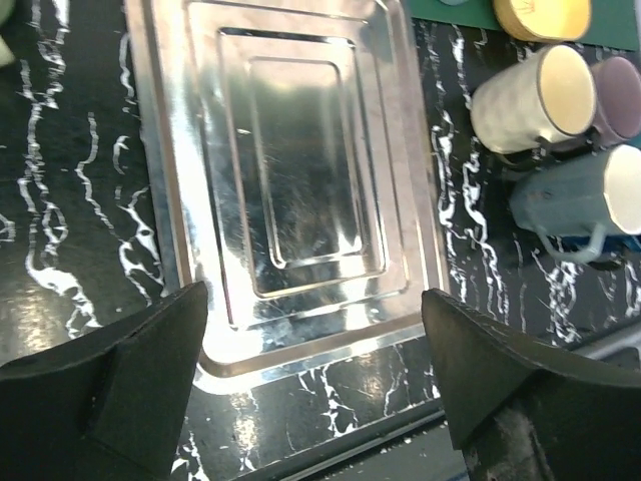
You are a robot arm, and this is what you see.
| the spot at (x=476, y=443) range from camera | 10.0 centimetres |
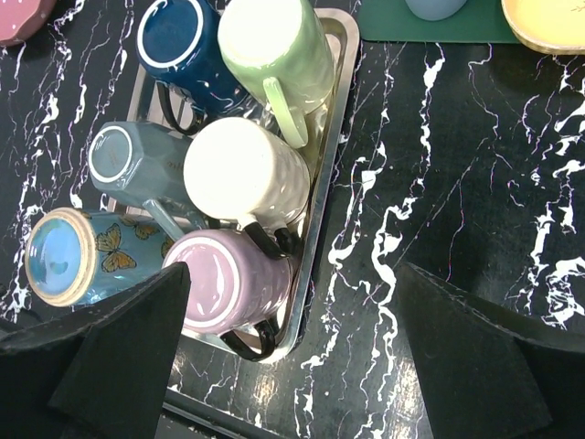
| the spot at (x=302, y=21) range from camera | 26.7 centimetres |
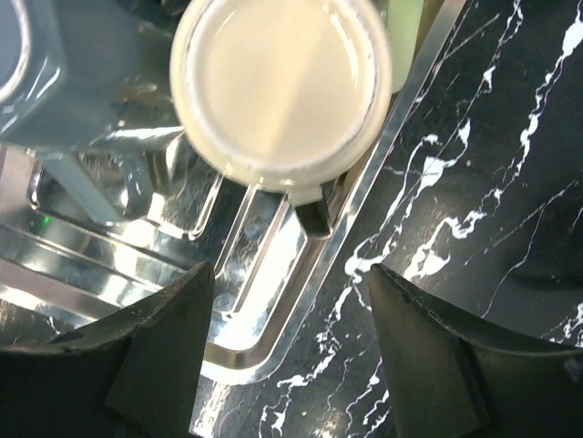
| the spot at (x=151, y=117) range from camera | 15.5 centimetres |
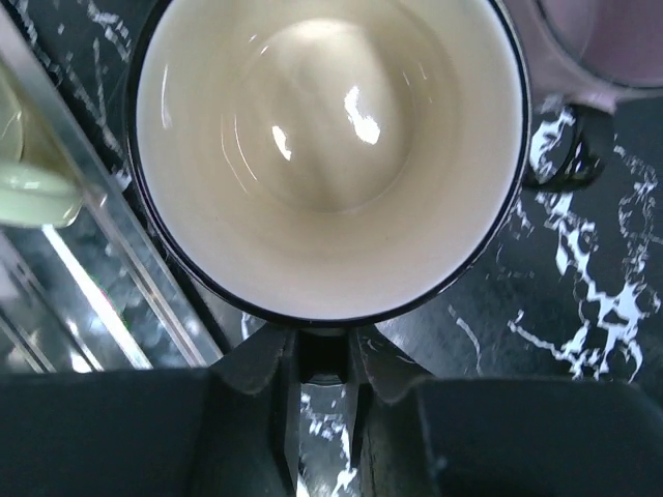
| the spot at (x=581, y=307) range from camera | 23.7 centimetres |
